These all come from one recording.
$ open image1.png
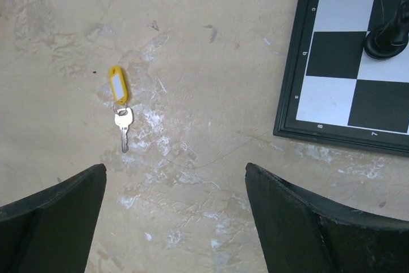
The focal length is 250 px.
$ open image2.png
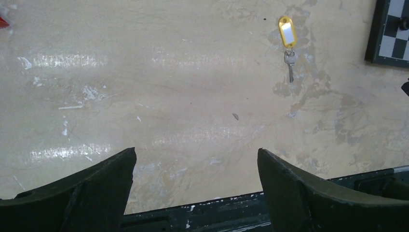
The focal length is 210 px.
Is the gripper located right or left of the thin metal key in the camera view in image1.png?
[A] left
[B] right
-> [B] right
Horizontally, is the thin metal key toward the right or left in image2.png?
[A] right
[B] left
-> [A] right
